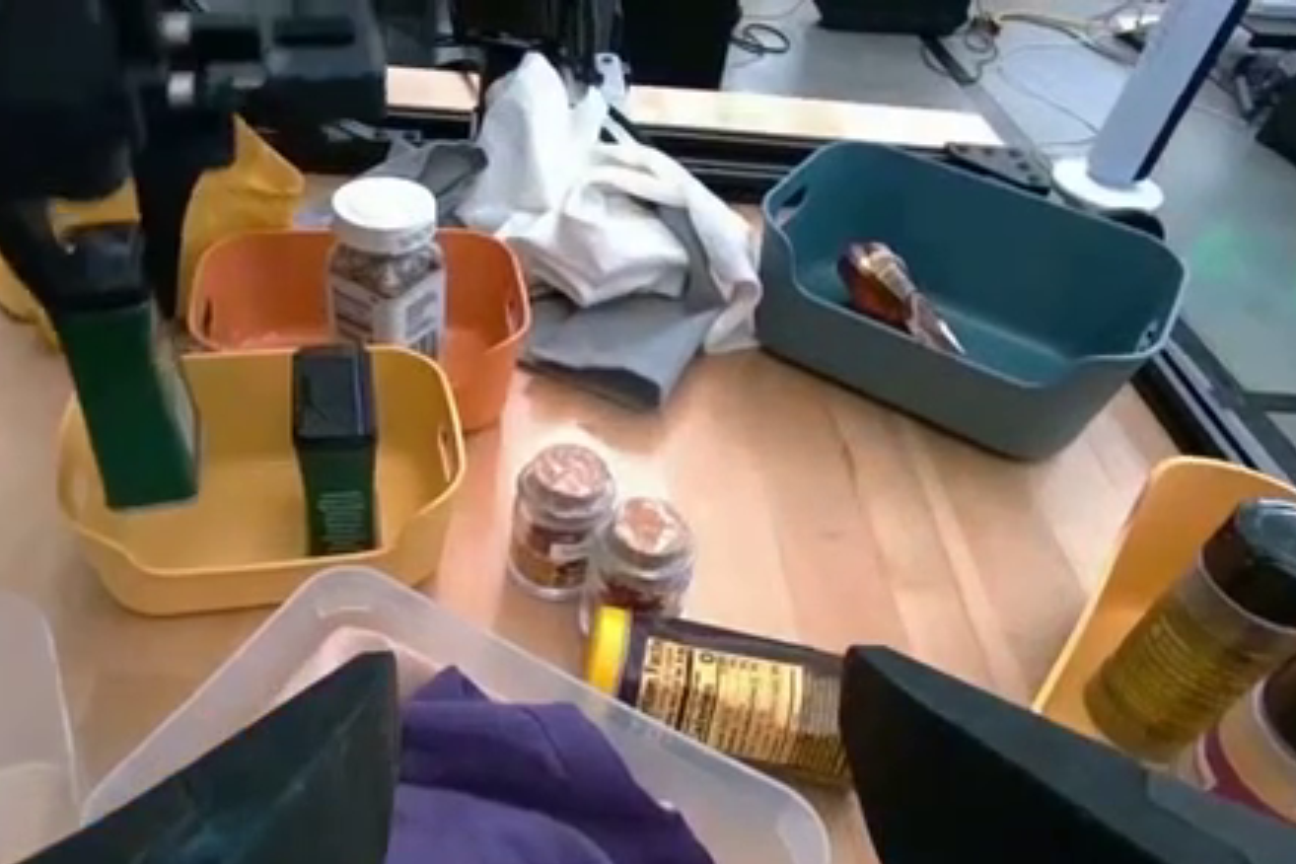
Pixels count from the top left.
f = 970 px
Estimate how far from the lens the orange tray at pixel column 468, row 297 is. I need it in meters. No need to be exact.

roughly 0.51 m

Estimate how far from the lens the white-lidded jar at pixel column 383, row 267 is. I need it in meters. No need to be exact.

roughly 0.42 m

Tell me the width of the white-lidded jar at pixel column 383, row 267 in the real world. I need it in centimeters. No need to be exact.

roughly 5 cm

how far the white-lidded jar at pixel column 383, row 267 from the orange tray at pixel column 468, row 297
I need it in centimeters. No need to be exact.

roughly 10 cm

